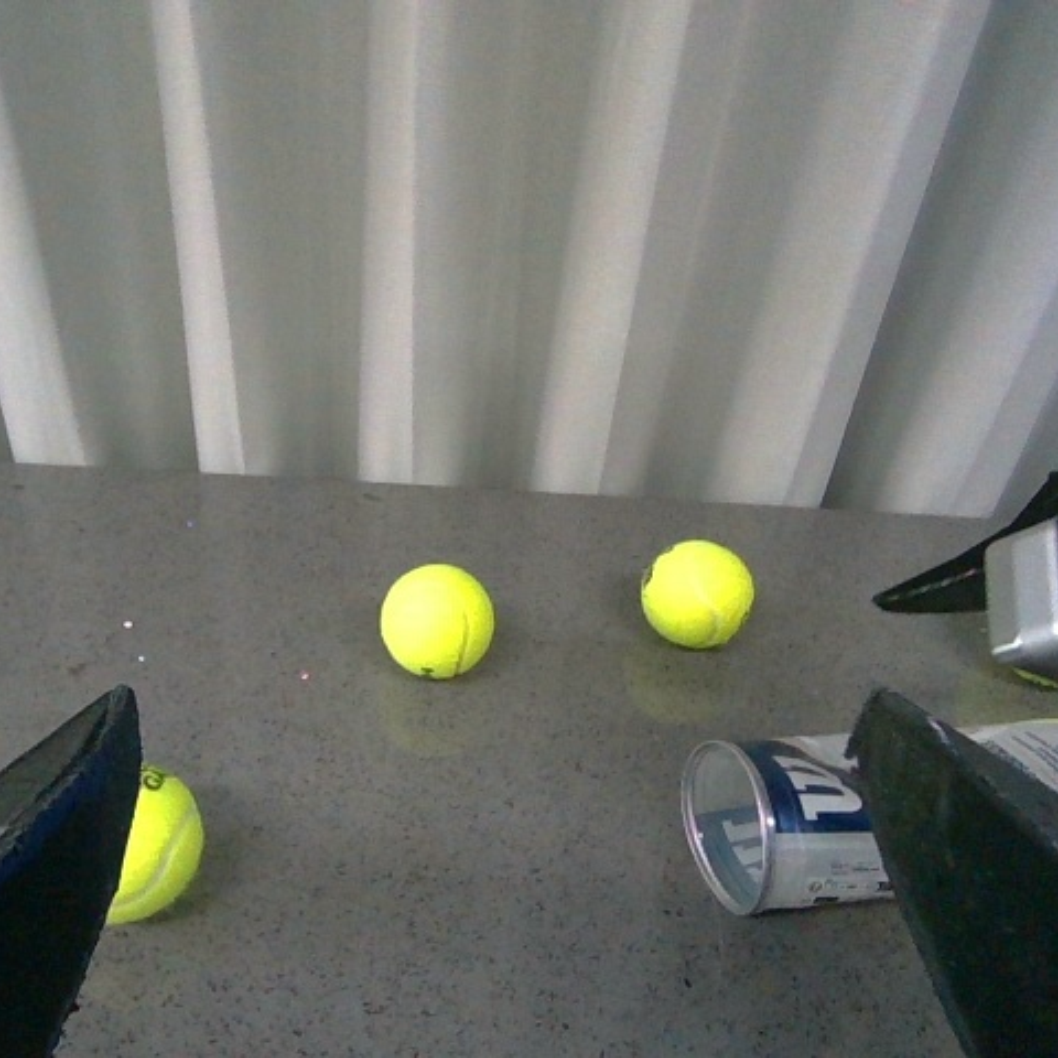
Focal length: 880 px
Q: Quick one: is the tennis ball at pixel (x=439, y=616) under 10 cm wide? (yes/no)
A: Yes.
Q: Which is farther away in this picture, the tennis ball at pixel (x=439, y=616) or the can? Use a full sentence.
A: Comparing the tennis ball at pixel (x=439, y=616) with the can, the object at greater depth is the tennis ball.
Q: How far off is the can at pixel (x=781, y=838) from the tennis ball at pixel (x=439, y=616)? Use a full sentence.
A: From the tennis ball at pixel (x=439, y=616) to the can at pixel (x=781, y=838) it is 21.3 cm.
